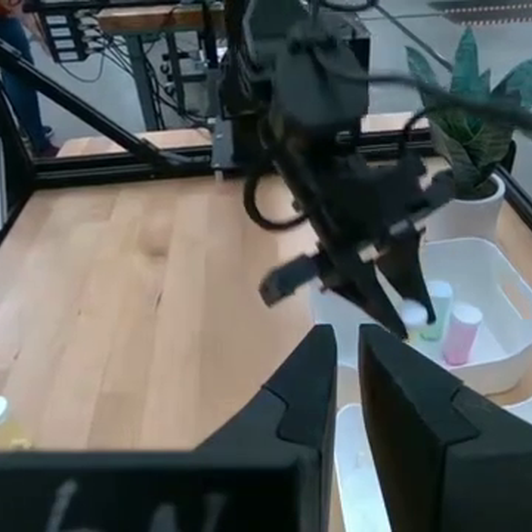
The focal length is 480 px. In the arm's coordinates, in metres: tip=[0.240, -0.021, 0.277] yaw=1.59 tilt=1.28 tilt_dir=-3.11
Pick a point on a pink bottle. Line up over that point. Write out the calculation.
Pink bottle: at (463, 333)
Where the gripper would land: below the picture
Offset right in the picture ≈ 0.124 m
Offset up in the picture ≈ 0.230 m
Picture right, in the arm's axes = (cos(yaw), sin(yaw)) = (cos(1.59), sin(1.59)) = (-0.019, 1.000)
Picture up, in the arm's axes = (-sin(yaw), cos(yaw)) = (-1.000, -0.019)
Move = offset right · picture right + offset up · picture up = 0.124 · (-0.019, 1.000) + 0.230 · (-1.000, -0.019) = (-0.232, 0.120) m
New position = tip + move = (0.240, -0.021) + (-0.232, 0.120) = (0.008, 0.099) m
Distance to move = √((-0.232)² + 0.120²) = 0.261 m
Lined up already (within 0.02 m)? 0.261 ≥ 0.02, so no
